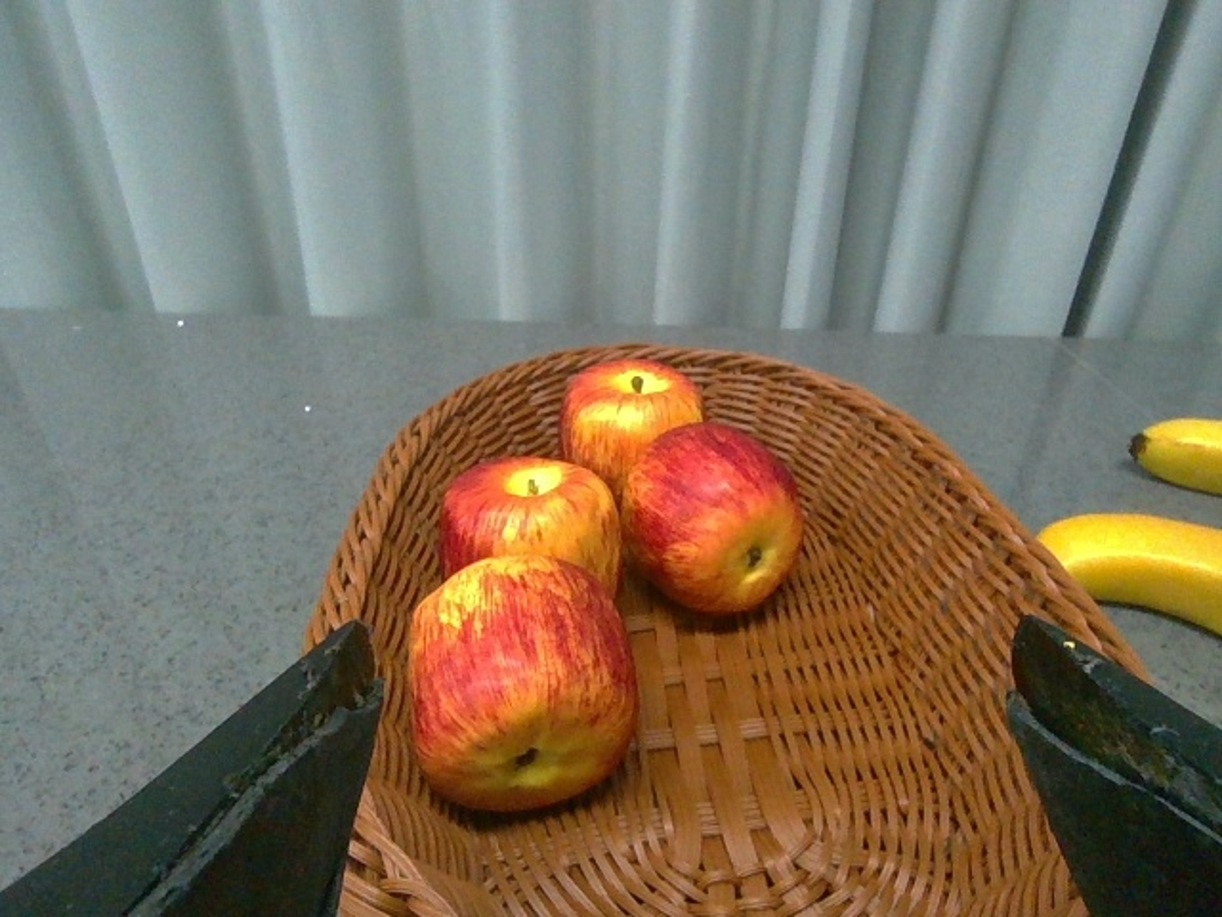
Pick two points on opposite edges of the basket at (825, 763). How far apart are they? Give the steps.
Actual size ≈ 24.0 cm
Opposite edges: (308, 630), (1116, 630)
Size in the image = 1116 - 308 = 808 px
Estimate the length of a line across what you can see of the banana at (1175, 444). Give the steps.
Actual size ≈ 3.5 cm
Opposite edges: (1175, 419), (1175, 482)
Size in the image = 482 - 419 = 63 px
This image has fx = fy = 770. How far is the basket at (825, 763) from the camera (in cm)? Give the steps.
Depth = focal length × actual size / size in the image = 770 × 24.0 / 808 = 22.9 cm
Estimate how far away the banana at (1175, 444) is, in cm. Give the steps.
Depth = focal length × actual size / size in the image = 770 × 3.5 / 63 = 42.8 cm
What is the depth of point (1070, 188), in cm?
59.4
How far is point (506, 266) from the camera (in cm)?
63.7
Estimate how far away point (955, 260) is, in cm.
64.6
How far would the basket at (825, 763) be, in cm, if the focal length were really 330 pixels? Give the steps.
Depth = focal length × actual size / size in the image = 330 × 24.0 / 808 = 9.8 cm
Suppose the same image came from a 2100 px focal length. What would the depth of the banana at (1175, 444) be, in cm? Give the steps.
Depth = focal length × actual size / size in the image = 2100 × 3.5 / 63 = 116.7 cm
